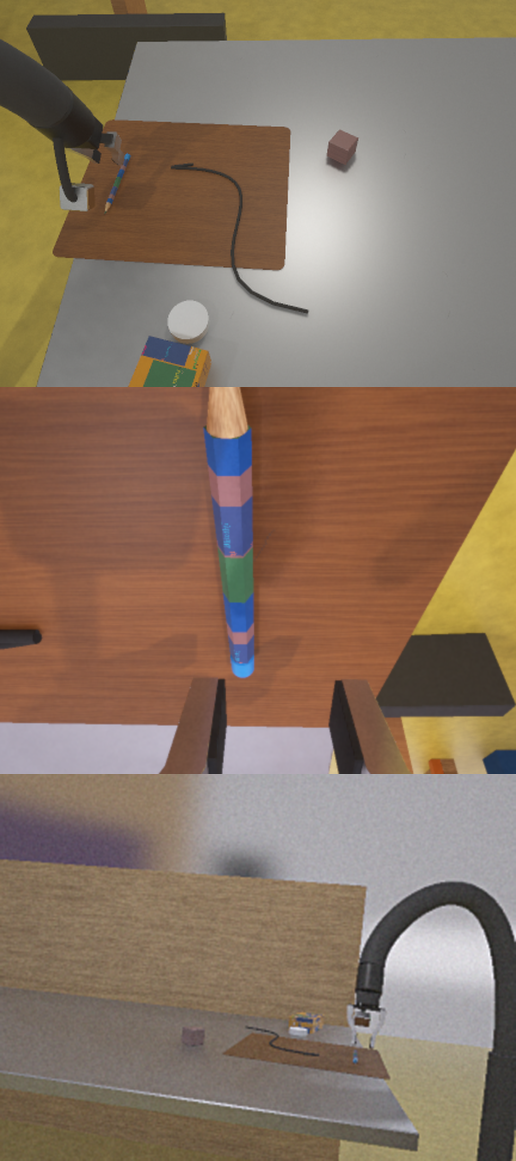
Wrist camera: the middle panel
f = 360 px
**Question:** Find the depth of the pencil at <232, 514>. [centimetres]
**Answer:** 9.2 cm.

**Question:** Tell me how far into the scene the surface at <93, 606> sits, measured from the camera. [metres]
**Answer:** 0.142 m.

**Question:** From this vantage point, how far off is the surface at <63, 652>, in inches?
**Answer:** 6.8 in.

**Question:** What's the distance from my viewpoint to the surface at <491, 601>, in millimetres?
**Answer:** 1147 mm.

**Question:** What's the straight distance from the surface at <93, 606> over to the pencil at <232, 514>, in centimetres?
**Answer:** 8.2 cm.

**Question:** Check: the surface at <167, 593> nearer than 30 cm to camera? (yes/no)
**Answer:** Yes.

